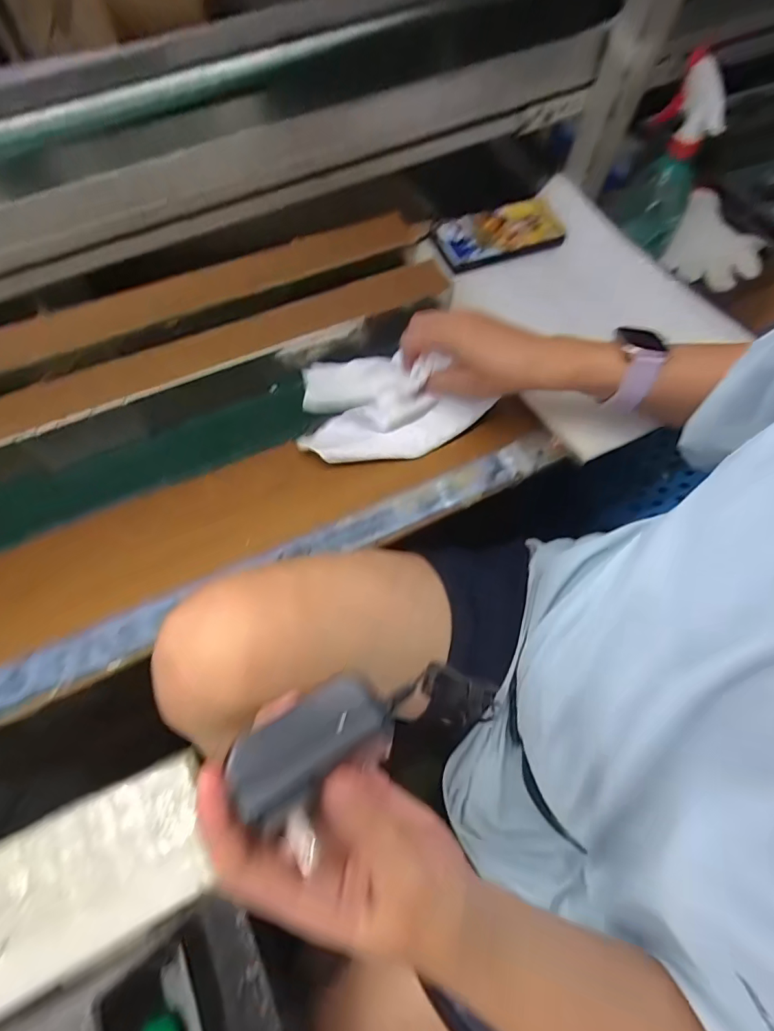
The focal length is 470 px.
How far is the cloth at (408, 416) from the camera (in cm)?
45.3
